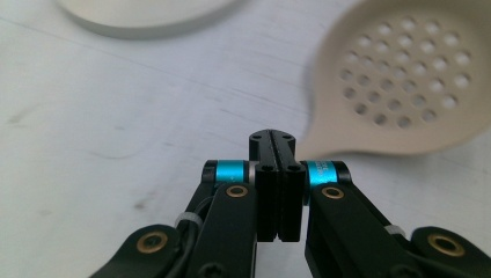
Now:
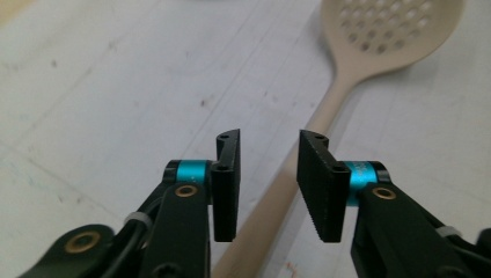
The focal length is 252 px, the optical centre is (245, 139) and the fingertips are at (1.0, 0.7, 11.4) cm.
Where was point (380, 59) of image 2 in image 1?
[374, 132]
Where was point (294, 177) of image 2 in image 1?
out of view
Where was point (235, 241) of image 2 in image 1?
out of view
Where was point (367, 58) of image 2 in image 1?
[358, 123]
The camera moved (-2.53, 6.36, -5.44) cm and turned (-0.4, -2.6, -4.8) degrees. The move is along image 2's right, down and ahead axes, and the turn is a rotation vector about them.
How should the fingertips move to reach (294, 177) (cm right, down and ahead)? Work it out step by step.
In image 1: out of view, so can't triangulate
Estimated depth ~ 17.8 cm
Right of the camera = (x - centre x) * depth / focal length = (294 - 245) * 17.8 / 252 = 3.5 cm
Down from the camera = (y - centre y) * depth / focal length = (177 - 139) * 17.8 / 252 = 2.7 cm
From the fingertips = (right, down, depth) - fingertips = (3.5, 2.7, 17.8) - (1.0, 0.7, 11.4) = (2.5, 2.0, 6.4) cm
Between the fingers? no
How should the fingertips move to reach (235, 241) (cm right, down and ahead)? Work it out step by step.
In image 1: out of view, so can't triangulate
Estimated depth ~ 16.1 cm
Right of the camera = (x - centre x) * depth / focal length = (235 - 245) * 16.1 / 252 = -0.6 cm
Down from the camera = (y - centre y) * depth / focal length = (241 - 139) * 16.1 / 252 = 6.5 cm
From the fingertips = (right, down, depth) - fingertips = (-0.6, 6.5, 16.1) - (1.0, 0.7, 11.4) = (-1.6, 5.8, 4.7) cm
Between the fingers? no
